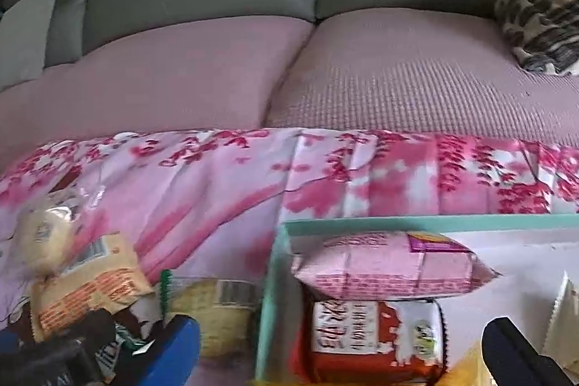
Starting at the middle of the photo, does the path to the red packet located at (377, 339) head towards or away from the left border? away from
If the photo were mistakenly rotated 180 degrees and then flipped left-to-right, which side of centre would the pink packet located at (388, 267) be on, left or right? right
